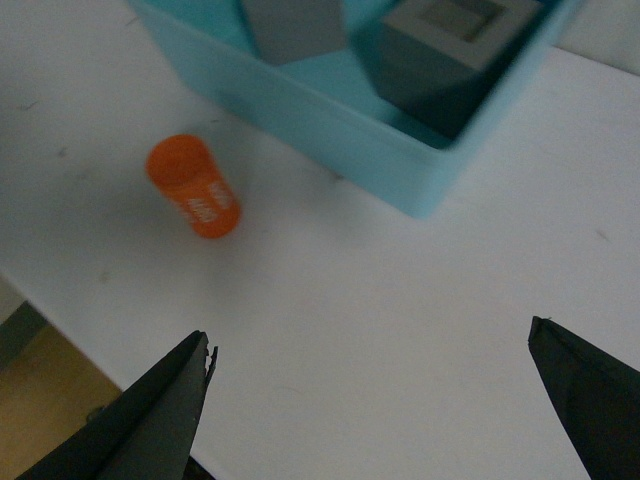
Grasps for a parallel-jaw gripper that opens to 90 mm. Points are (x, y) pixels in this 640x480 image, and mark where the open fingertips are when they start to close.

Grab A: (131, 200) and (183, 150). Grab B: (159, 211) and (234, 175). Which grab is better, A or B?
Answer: B

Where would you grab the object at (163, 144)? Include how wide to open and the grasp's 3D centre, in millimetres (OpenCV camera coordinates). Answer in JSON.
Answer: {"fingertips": [[155, 208], [230, 160]], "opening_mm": 66, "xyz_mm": [-96, -46, 299]}

